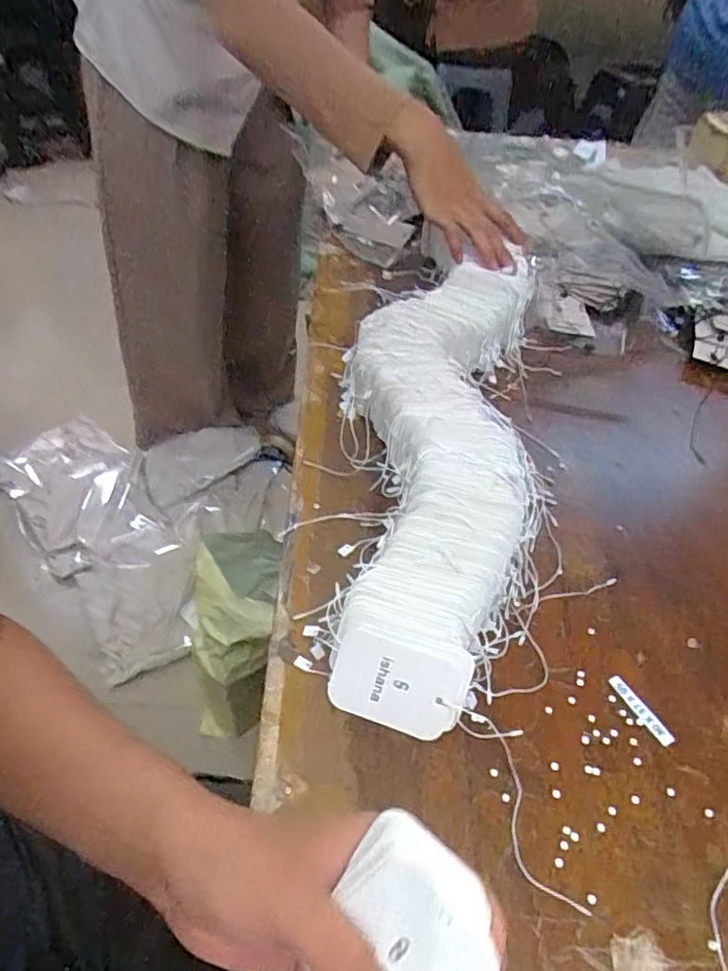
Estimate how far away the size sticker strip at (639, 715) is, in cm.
38.0
